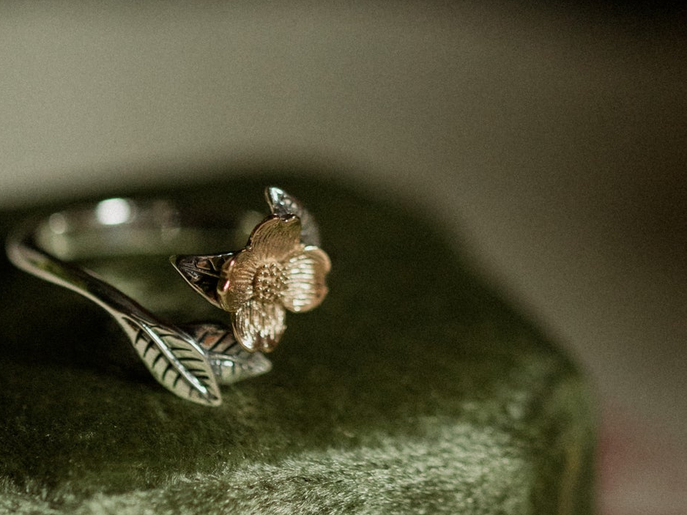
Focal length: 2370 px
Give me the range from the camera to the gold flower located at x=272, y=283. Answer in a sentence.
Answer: The gold flower located at x=272, y=283 sits 16.2 cm from the camera.
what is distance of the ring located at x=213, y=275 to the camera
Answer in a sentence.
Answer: Along the camera's viewing axis, the ring located at x=213, y=275 is 16.2 cm out.
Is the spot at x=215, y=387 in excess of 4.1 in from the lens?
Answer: yes
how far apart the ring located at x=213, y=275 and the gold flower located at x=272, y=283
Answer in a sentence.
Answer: The direct distance between the ring located at x=213, y=275 and the gold flower located at x=272, y=283 works out to 0.4 cm.
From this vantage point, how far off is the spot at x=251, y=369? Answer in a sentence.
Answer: From the lens, the spot at x=251, y=369 is about 16.1 cm away.
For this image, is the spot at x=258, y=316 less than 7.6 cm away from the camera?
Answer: no
